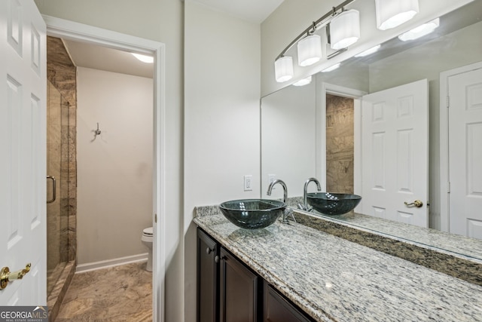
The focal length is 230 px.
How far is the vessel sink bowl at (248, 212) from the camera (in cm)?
132.2
